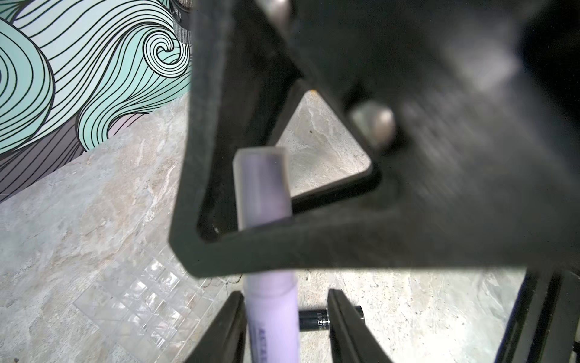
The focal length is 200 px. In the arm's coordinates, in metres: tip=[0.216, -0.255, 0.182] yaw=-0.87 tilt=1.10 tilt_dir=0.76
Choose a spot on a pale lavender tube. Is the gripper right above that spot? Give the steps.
Pale lavender tube: pixel (282, 335)
Where the gripper would land: (302, 325)
Error right in the image: about 0.003 m
Error up in the image: about -0.014 m
Image right, in the arm's axes = (cos(yaw), sin(yaw)) = (cos(-0.87), sin(-0.87)) = (0.645, -0.764)
Image up, in the arm's axes = (-sin(yaw), cos(yaw)) = (0.764, 0.645)
Move = error right * image right + error up * image up = 0.003 * (0.645, -0.764) + (-0.014) * (0.764, 0.645) = (-0.009, -0.011) m
Goal = tip + move = (0.216, -0.255) + (-0.009, -0.011) = (0.207, -0.266) m
Length of the move = sqrt((-0.009)^2 + (-0.011)^2) = 0.014 m
Lined up (within 0.02 m)? 0.014 < 0.02, so yes
